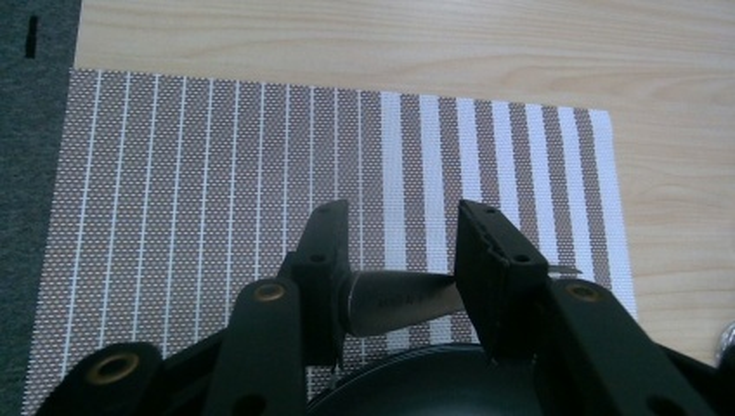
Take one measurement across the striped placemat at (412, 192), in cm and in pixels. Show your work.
True size ≈ 30.6 cm
Edge pixels: (49, 241), (615, 165)
Size in pixels = √((615 − 49)² + (241 − 165)²) = 571 px
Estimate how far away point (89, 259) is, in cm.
16.6
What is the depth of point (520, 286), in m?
0.075
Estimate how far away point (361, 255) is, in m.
0.191
